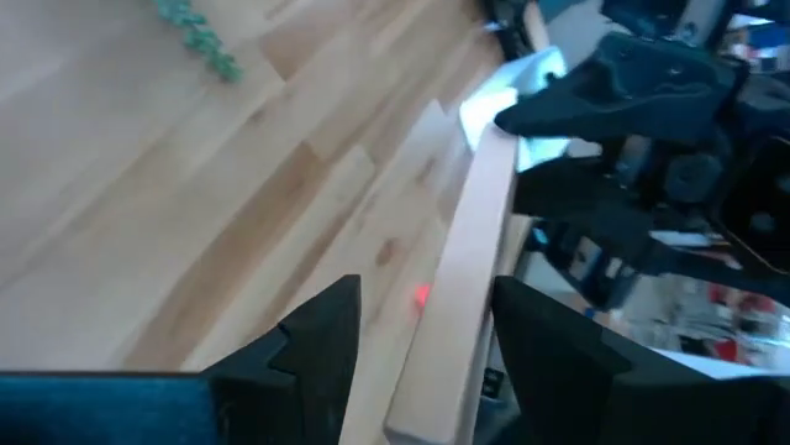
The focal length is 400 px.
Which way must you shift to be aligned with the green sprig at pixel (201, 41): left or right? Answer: left
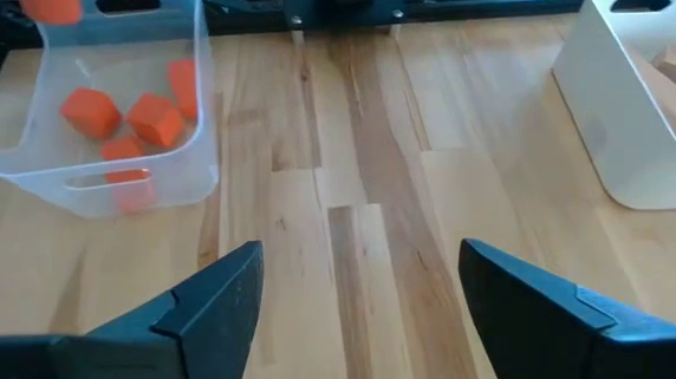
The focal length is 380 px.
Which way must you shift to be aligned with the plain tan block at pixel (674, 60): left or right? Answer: right
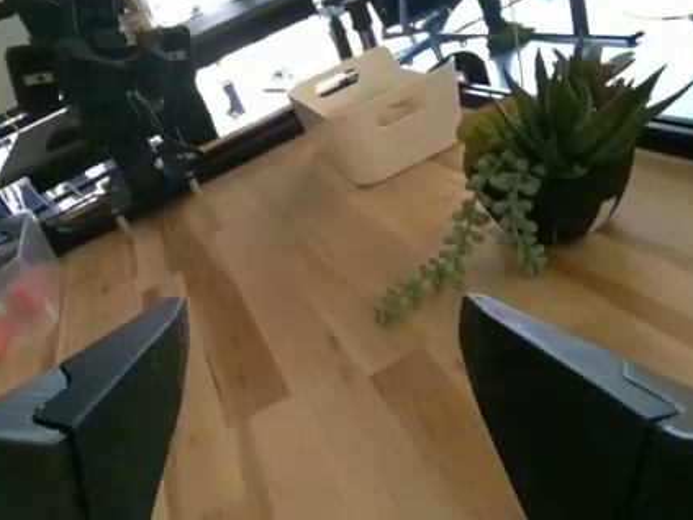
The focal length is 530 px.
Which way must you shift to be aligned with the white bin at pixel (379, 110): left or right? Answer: right
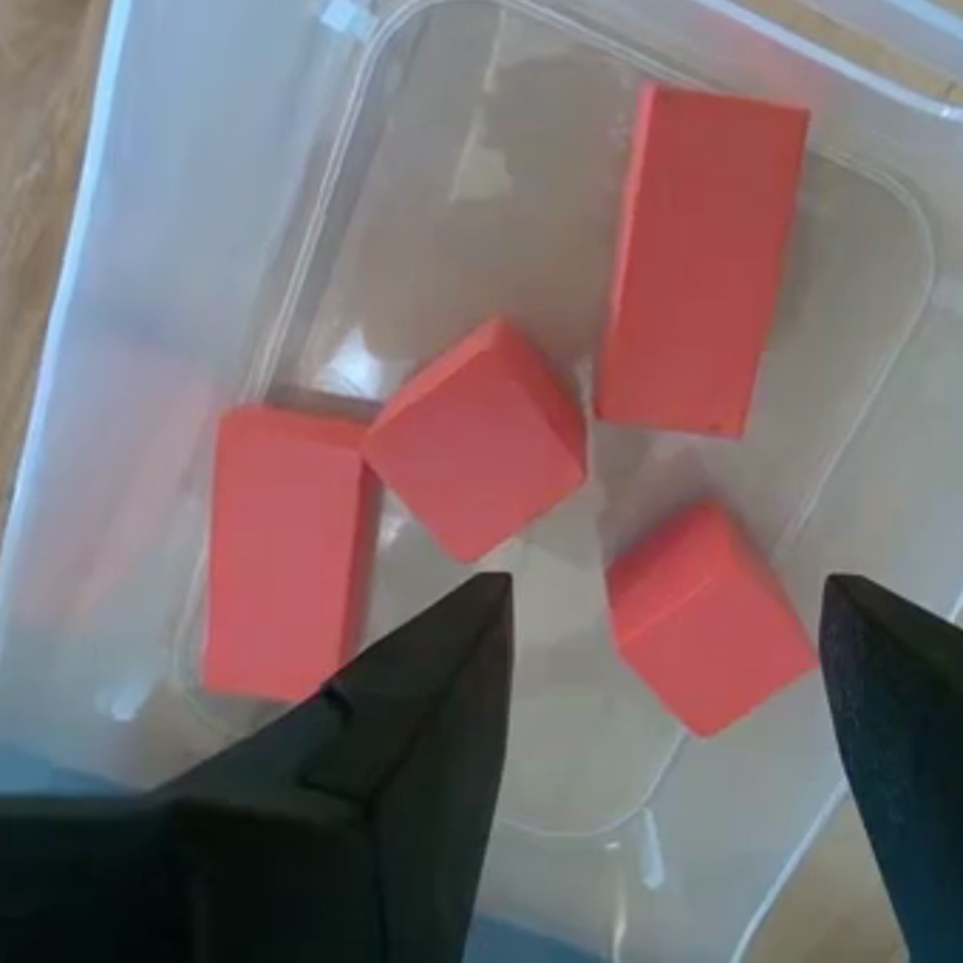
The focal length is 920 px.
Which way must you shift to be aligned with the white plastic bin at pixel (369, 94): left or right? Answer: left
